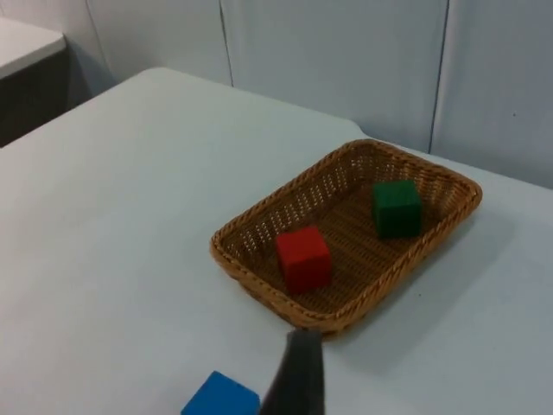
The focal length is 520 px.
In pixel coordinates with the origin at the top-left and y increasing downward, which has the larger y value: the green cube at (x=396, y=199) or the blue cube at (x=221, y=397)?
The blue cube

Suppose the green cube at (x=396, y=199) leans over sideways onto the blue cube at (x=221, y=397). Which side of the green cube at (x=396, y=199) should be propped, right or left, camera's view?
Left

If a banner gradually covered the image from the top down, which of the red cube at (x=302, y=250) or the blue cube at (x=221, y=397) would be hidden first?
The red cube

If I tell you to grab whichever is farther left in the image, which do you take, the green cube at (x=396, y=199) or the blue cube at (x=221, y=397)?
The blue cube

